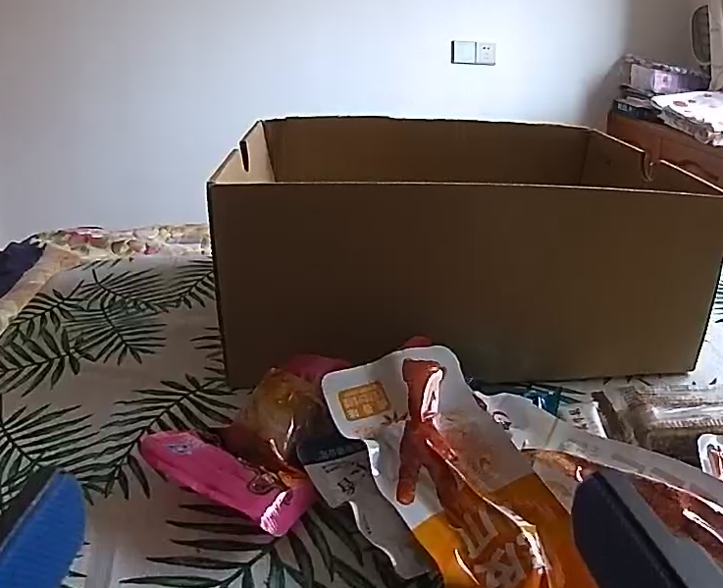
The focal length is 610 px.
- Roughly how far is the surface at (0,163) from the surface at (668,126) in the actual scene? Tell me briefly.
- My estimate is 8.0 feet.
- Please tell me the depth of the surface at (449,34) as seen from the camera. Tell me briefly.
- About 6.7 feet.
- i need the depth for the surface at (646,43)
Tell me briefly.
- Its depth is about 6.9 feet.
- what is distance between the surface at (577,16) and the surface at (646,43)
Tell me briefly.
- Best guess: 1.1 feet.
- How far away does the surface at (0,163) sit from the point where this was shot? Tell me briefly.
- Approximately 6.5 feet.
